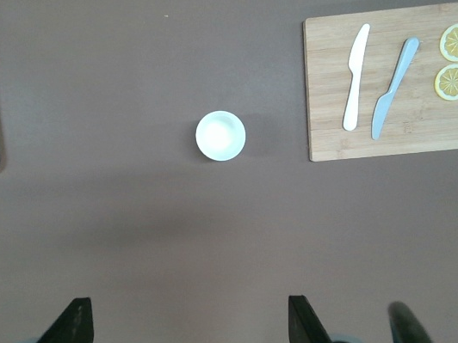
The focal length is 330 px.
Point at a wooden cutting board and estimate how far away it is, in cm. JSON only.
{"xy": [423, 122], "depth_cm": 56.8}
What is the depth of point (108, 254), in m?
0.633
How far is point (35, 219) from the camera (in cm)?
62.5
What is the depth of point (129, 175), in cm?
60.8
